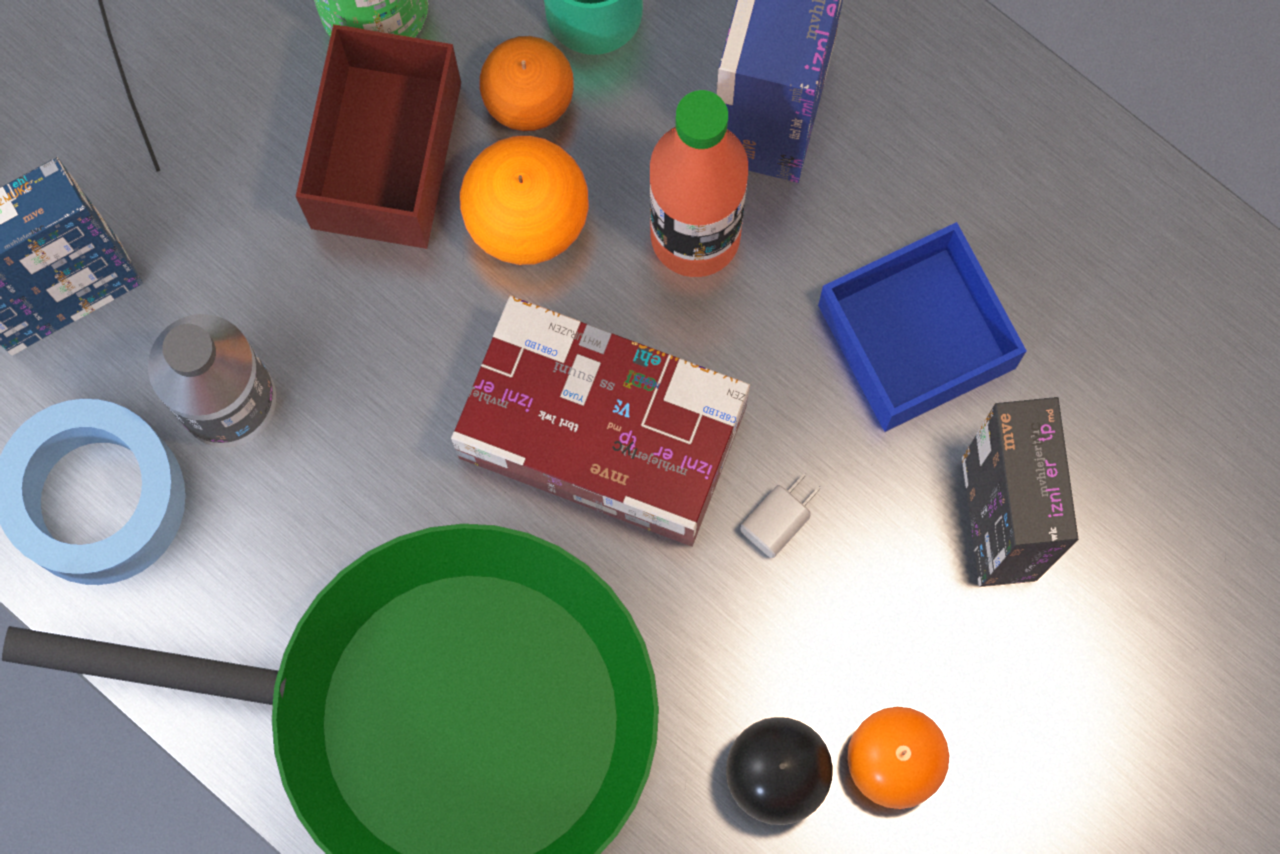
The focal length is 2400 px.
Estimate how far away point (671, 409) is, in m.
1.507
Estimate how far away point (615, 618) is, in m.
1.508
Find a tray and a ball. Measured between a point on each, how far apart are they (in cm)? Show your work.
Tray: pixel (921, 326), depth ≈ 158.1 cm
Ball: pixel (779, 770), depth ≈ 145.6 cm
Difference in the image plane ≈ 29.2 cm
Depth difference = 158.1 - 145.6 = 12.5 cm
Distance = √(difference in the image plane² + depth difference²) = √(29.2² + 12.5²) = 31.8 cm
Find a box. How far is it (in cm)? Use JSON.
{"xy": [1019, 492], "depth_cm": 139.8}
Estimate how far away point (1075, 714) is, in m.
1.528
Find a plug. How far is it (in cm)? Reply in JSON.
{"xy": [777, 519], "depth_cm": 153.2}
